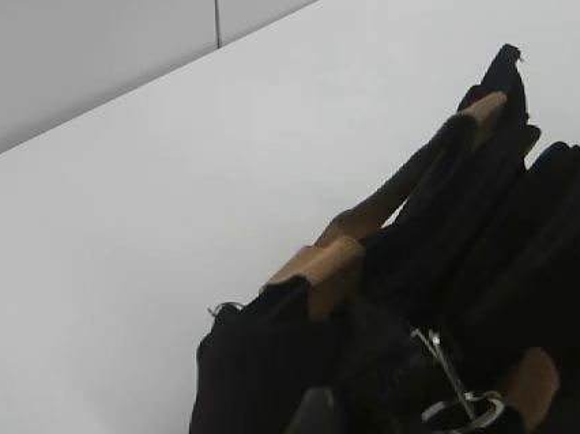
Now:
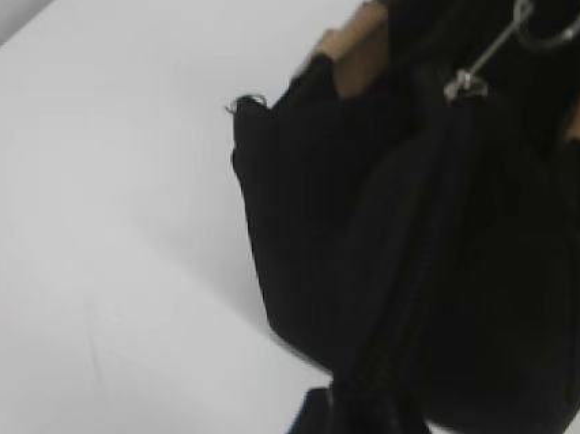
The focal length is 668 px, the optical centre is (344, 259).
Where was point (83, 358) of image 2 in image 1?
out of view
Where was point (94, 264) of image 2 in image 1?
[16, 399]
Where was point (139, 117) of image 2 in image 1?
[106, 264]
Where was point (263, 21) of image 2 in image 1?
[246, 206]
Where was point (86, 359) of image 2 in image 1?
out of view
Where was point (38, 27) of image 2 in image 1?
[35, 158]
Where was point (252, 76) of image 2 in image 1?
[223, 253]
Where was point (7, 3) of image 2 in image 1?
[13, 130]
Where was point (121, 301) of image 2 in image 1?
out of view
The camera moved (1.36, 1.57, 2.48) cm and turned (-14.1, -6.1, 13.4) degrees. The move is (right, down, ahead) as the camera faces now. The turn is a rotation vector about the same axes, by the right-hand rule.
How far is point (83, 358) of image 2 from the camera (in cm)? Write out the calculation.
Same point in image 1: out of view, so can't triangulate
Estimated depth ~ 38.1 cm
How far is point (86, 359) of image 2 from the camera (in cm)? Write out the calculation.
Same point in image 1: out of view, so can't triangulate
Estimated depth ~ 38.1 cm
